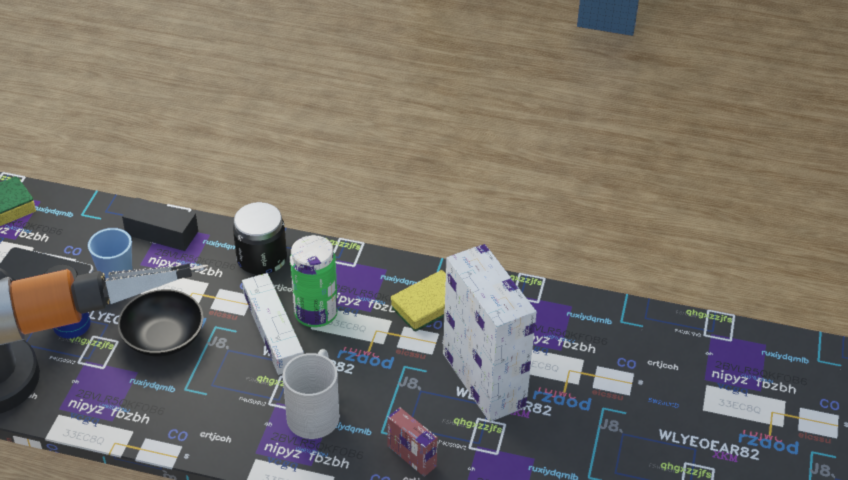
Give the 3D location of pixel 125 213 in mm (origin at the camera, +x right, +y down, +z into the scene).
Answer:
(-511, -45, 2353)

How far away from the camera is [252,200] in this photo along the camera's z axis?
140.18 inches

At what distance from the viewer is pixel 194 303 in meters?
2.225

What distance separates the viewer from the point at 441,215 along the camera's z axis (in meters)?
3.531

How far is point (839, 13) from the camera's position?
417.7 cm

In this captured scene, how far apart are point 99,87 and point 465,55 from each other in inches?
41.33

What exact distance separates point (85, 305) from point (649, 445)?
2.844 feet

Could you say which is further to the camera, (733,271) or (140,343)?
(733,271)

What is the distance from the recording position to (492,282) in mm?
2007

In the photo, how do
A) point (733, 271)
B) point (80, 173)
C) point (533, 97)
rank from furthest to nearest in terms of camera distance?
point (533, 97) → point (80, 173) → point (733, 271)

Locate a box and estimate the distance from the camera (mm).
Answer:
(271, 321), 2194 mm

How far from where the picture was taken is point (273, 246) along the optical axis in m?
2.274

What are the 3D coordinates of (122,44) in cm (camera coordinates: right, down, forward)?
(-88.2, -57.2, 401.9)

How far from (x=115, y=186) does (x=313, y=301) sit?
1.560 metres

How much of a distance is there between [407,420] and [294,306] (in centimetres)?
32.4

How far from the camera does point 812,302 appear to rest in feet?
10.942

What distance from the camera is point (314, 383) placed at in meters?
2.107

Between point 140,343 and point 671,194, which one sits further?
point 671,194
